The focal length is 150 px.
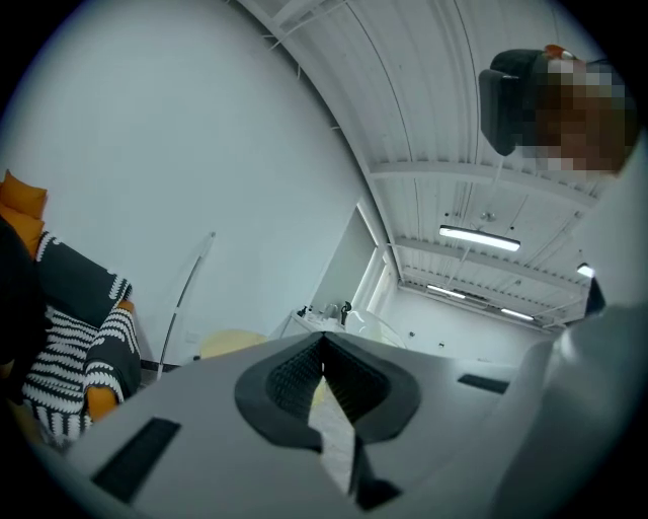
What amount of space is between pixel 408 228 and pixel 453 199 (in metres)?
1.041

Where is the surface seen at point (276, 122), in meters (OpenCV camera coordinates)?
(-0.344, -1.029, 0.900)

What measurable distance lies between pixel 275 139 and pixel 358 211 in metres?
1.539

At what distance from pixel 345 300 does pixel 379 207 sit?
1.599m

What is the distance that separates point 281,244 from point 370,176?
1371 millimetres

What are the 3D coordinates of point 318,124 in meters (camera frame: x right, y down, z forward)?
(-0.041, -1.264, 1.164)

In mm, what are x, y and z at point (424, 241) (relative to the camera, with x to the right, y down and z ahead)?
(1966, -335, 2639)

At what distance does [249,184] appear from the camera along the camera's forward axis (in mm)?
914

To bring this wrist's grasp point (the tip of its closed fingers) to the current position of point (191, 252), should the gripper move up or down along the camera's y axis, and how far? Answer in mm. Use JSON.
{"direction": "up", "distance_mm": 90}

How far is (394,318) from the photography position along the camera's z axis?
4.581 m

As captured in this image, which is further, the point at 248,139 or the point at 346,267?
the point at 346,267

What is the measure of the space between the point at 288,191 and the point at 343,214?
0.809m

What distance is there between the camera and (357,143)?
1385 millimetres

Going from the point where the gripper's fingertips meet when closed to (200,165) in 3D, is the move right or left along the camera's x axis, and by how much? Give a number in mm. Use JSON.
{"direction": "left", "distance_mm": 703}

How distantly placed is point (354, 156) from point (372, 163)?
23.0 centimetres

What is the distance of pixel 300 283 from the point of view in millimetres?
1494

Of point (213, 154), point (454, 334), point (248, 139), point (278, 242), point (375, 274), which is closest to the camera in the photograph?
point (213, 154)

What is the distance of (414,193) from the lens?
1806mm

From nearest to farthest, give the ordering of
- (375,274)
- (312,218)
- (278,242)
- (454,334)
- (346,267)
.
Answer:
(278,242) < (312,218) < (346,267) < (375,274) < (454,334)

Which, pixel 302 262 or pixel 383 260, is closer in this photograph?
pixel 302 262

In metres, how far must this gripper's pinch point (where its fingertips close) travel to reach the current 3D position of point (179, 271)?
1.037

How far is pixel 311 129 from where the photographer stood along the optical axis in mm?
1131

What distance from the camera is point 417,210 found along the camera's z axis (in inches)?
80.82

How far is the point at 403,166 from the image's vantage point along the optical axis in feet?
4.783

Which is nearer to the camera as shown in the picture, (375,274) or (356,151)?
(356,151)

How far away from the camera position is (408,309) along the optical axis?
4500mm

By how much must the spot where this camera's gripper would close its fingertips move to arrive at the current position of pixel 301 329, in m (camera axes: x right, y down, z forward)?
(-0.209, 0.606, 1.234)
